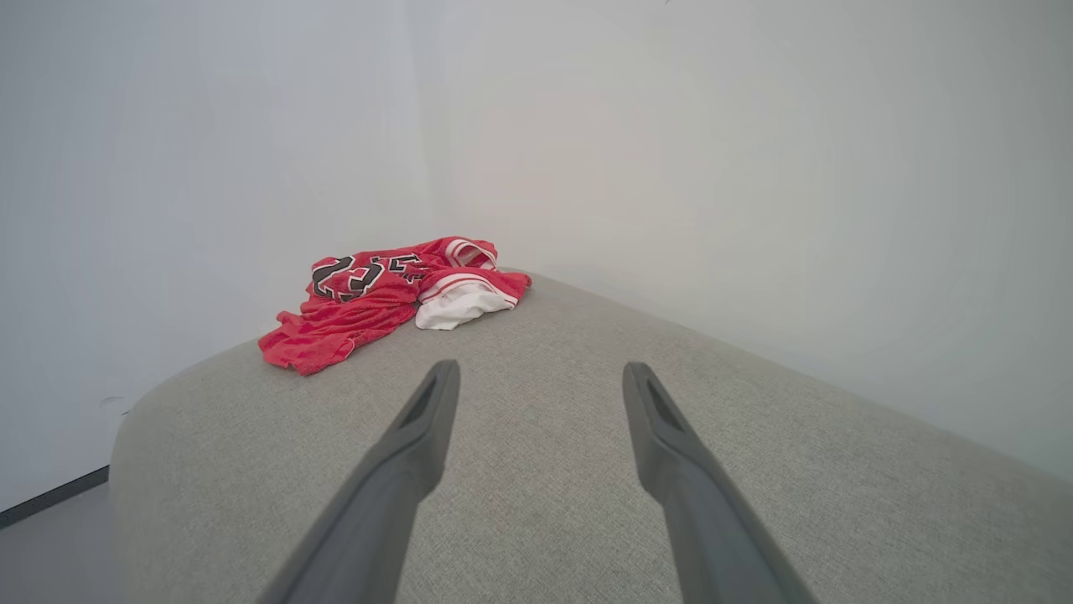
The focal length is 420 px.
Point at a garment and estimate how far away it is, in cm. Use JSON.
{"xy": [441, 273], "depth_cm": 49.7}
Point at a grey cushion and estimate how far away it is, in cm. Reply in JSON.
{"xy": [910, 518], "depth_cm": 23.8}
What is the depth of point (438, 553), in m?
0.237
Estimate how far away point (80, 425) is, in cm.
66.5
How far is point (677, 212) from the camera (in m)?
0.569
